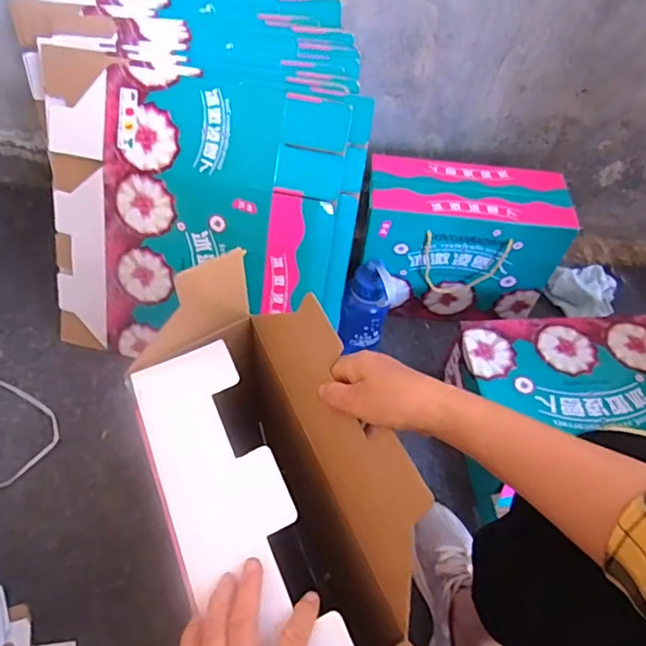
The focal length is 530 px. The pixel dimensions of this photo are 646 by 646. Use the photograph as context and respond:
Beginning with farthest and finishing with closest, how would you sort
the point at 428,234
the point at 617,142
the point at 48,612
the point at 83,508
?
the point at 617,142, the point at 428,234, the point at 83,508, the point at 48,612

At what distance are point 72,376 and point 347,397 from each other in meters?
0.69

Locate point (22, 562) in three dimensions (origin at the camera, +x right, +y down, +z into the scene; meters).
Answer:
(-0.410, 0.327, 0.727)

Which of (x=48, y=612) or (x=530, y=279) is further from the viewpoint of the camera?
(x=530, y=279)

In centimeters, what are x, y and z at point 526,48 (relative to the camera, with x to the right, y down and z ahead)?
(33.1, -44.6, 86.7)

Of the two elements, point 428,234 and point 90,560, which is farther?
point 428,234

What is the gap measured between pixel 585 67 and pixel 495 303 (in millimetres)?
424

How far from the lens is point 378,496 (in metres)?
0.48

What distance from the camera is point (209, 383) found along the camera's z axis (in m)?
0.50

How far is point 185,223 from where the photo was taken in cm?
83.3

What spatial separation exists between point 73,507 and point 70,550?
61 mm

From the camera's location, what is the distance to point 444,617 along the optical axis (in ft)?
2.14

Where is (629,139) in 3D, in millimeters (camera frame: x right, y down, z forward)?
(581, -348, 1012)

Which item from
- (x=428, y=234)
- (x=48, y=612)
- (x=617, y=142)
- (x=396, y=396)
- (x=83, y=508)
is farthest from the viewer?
(x=617, y=142)

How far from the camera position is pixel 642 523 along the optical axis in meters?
0.29

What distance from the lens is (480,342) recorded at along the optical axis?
848mm

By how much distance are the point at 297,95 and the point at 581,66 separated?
501mm

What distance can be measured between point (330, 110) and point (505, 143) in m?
0.42

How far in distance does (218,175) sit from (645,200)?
35.92 inches

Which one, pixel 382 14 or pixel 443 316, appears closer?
pixel 382 14

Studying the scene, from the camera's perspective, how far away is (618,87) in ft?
3.02

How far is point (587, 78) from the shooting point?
0.91 meters

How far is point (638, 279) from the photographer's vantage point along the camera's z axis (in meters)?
1.17
